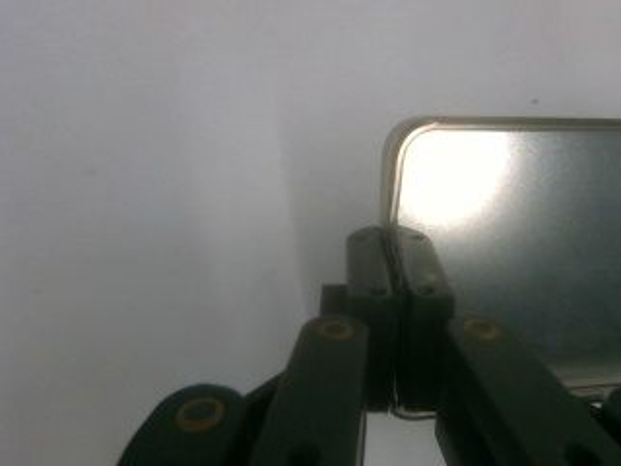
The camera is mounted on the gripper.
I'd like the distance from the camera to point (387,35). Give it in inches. about 6.1 in
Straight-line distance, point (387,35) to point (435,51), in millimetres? about 20 mm
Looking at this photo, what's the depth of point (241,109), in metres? about 0.151 m
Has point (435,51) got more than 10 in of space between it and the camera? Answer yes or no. no
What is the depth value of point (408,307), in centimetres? about 7.5 cm
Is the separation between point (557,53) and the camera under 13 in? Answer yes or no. yes
